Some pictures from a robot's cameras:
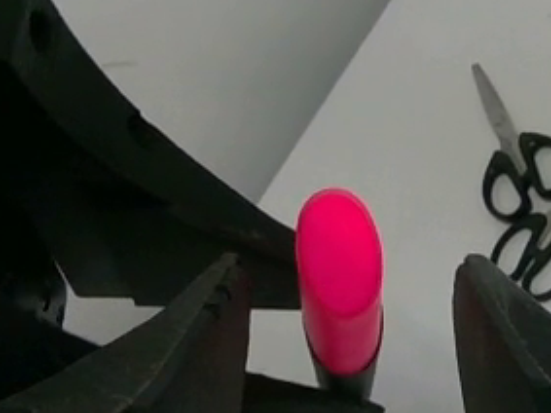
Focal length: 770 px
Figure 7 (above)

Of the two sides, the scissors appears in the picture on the right.
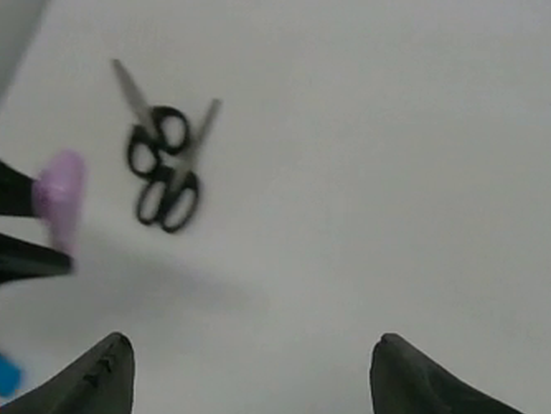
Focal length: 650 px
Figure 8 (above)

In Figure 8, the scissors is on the left.
